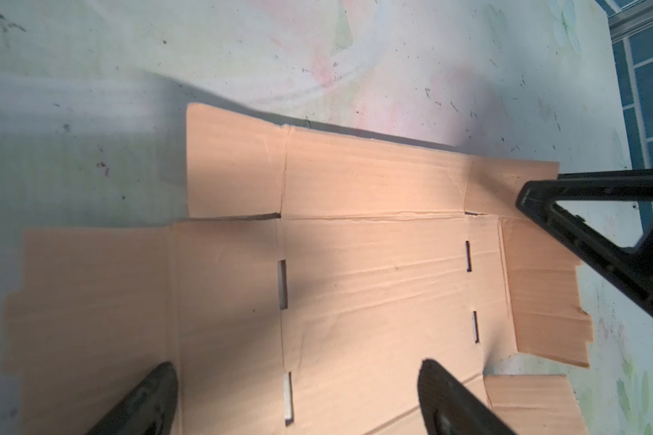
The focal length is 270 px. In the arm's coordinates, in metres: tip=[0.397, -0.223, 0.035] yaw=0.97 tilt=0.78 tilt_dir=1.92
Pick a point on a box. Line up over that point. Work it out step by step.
Box: at (358, 257)
Spot straight below the gripper: (264, 353)
Gap right in the picture ≈ 0.052 m
Gap up in the picture ≈ 0.036 m
Picture right, in the arm's axes = (cos(yaw), sin(yaw)) = (cos(0.97), sin(0.97)) = (0.565, 0.825)
Picture up, in the arm's axes = (-sin(yaw), cos(yaw)) = (-0.825, 0.565)
Move = gap right * picture right + gap up * picture up = 0.052 * (0.565, 0.825) + 0.036 * (-0.825, 0.565) = (0.000, 0.063) m
Target = tip + move = (0.397, -0.223) + (0.000, 0.063) = (0.397, -0.160) m
Distance to move = sqrt(0.000^2 + 0.063^2) = 0.063 m
Lined up before moving (within 0.02 m)? 0.063 >= 0.02, so no
